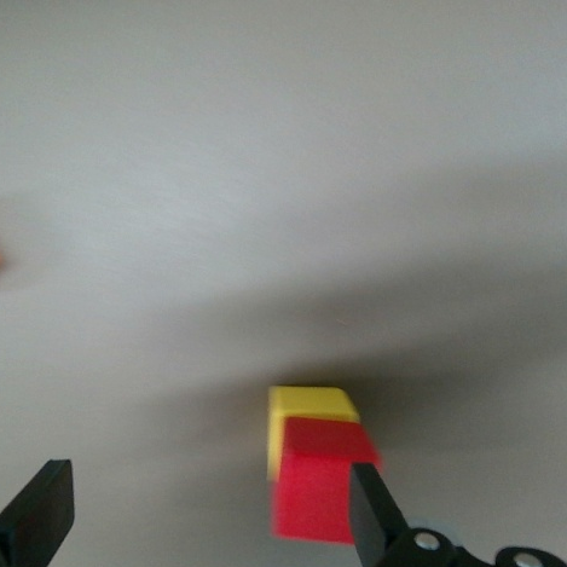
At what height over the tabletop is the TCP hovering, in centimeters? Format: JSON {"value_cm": 16.4}
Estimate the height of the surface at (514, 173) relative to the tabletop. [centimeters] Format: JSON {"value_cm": 0.0}
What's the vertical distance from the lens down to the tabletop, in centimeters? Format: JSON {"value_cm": 31.9}
